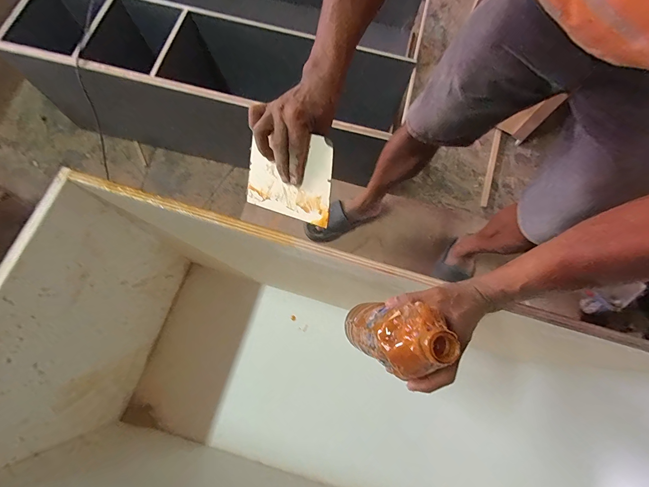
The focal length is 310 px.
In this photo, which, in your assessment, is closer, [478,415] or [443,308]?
[443,308]

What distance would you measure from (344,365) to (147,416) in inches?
23.49

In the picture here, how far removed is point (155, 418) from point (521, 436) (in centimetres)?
102.2

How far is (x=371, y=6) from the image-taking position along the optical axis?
1.370 ft

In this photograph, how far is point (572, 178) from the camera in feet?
1.726

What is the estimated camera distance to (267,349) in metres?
0.986

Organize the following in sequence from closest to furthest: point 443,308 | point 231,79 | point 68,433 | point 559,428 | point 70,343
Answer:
point 443,308 → point 70,343 → point 68,433 → point 559,428 → point 231,79

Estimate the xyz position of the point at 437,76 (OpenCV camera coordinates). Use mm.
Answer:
(221, -326, 616)

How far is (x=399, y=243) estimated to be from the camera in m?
1.109

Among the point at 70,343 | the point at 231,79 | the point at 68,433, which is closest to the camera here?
the point at 70,343

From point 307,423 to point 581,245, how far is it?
0.919 meters

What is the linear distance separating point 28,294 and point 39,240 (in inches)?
3.52

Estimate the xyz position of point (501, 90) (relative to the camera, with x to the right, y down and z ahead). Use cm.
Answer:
(30.7, -26.3, 54.5)

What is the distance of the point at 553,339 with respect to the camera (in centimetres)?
92.6

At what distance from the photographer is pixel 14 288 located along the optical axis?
0.476 m

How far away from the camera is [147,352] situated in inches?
36.05

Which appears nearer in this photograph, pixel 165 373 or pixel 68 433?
pixel 68 433

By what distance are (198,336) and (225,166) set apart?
1450mm

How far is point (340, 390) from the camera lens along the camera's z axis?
1.038 meters

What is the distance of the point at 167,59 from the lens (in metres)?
1.551

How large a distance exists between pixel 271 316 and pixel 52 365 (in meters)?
0.533

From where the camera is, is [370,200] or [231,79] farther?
[231,79]

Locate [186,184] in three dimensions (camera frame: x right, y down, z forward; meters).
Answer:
(-0.913, -0.385, 2.068)
